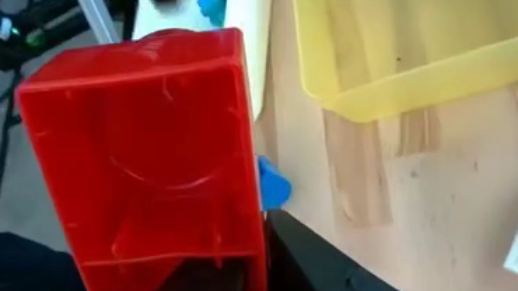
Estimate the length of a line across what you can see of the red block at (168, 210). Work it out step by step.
Real size ≈ 3.0 cm
Edge pixels: (62, 222), (258, 201)
Apparent size = sqrt((258 - 62)^2 + (222 - 201)^2) = 197 px
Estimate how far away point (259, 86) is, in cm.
41.2
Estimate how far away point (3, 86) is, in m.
2.543
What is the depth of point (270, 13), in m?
0.456
